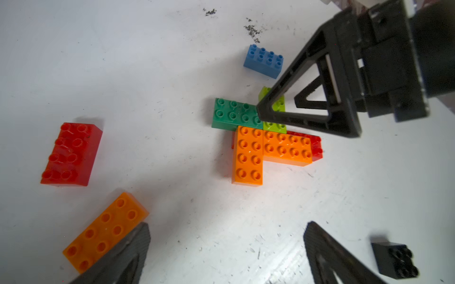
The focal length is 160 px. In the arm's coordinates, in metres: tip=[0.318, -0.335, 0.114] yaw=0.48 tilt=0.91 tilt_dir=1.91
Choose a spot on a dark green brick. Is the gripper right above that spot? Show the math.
Dark green brick: at (232, 114)
Spot straight below the gripper: (210, 223)
Gap right in the image ~ 0.019 m
Gap up in the image ~ 0.114 m
Image right, in the arm's axes = (cos(yaw), sin(yaw)) = (cos(0.48), sin(0.48)) = (0.887, 0.462)
Image up, in the arm's axes = (-sin(yaw), cos(yaw)) = (-0.462, 0.887)
Move = gap right * image right + gap up * image up = 0.019 * (0.887, 0.462) + 0.114 * (-0.462, 0.887) = (-0.036, 0.110) m
Goal = tip + move = (0.318, -0.335) + (-0.036, 0.110) = (0.282, -0.225) m
Length of the move = sqrt((-0.036)**2 + 0.110**2) = 0.116 m
Lined up (within 0.02 m)? 0.116 >= 0.02, so no
